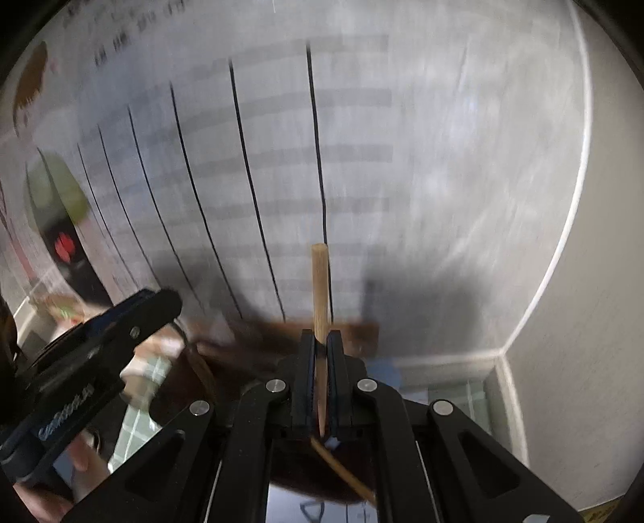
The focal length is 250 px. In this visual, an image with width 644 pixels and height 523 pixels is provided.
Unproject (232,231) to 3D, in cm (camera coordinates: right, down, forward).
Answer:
(-5.9, -2.8, 15.7)

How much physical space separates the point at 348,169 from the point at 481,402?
10.34 inches

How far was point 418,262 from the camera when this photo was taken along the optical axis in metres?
0.156

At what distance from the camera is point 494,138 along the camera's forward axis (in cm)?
9.6

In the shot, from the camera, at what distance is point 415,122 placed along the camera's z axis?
0.333 feet

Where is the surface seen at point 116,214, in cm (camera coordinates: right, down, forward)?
(-17.6, -5.1, 15.4)

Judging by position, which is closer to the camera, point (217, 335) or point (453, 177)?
point (453, 177)

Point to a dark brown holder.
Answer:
(297,474)

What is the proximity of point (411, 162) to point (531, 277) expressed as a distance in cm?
14.2

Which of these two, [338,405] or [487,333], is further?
[487,333]

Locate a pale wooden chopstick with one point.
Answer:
[320, 282]

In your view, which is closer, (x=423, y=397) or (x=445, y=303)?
(x=445, y=303)

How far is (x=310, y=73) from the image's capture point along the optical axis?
92mm

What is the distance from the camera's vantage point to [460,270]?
0.155 m

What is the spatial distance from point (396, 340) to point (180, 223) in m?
0.201

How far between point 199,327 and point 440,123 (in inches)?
10.54

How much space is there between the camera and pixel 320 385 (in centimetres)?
11.5

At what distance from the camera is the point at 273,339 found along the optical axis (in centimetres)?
21.9

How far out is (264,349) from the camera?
0.744ft
